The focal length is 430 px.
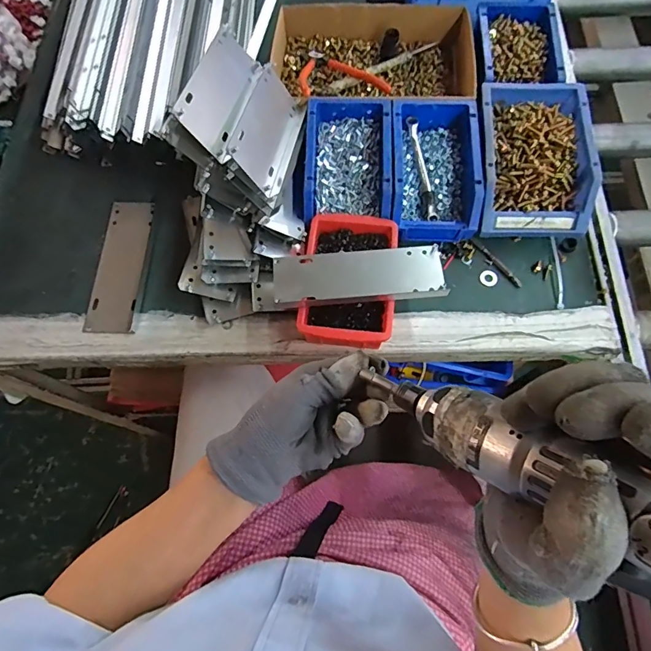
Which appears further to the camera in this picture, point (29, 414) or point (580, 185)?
point (29, 414)

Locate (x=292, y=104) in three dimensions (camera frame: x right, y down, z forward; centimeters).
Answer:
(-4.1, -27.0, 53.2)

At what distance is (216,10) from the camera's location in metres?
0.632

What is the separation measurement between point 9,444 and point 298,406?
1.263 m

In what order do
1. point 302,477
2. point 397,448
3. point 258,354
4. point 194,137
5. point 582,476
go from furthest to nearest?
point 397,448
point 302,477
point 258,354
point 194,137
point 582,476

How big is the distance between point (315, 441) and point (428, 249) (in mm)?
256

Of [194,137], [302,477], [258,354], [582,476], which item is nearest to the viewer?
[582,476]

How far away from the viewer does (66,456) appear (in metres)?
1.215

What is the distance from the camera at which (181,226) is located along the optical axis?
549mm

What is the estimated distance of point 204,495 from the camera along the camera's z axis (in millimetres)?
327

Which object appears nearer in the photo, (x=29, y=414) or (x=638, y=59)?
(x=638, y=59)

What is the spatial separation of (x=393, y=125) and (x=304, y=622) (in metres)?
0.502

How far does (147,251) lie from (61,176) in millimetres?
165

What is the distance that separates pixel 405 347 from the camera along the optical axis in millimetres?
489

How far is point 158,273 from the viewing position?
0.532 metres

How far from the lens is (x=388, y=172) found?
49.1cm

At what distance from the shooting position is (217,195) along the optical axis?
451 millimetres

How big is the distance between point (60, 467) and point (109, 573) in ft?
3.487

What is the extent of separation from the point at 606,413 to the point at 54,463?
1.391 metres

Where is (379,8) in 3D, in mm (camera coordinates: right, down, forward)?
(75, -436, 598)

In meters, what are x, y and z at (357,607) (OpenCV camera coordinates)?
(0.025, 0.221, 0.340)

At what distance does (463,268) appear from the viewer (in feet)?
1.737

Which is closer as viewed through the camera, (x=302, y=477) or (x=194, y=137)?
(x=194, y=137)
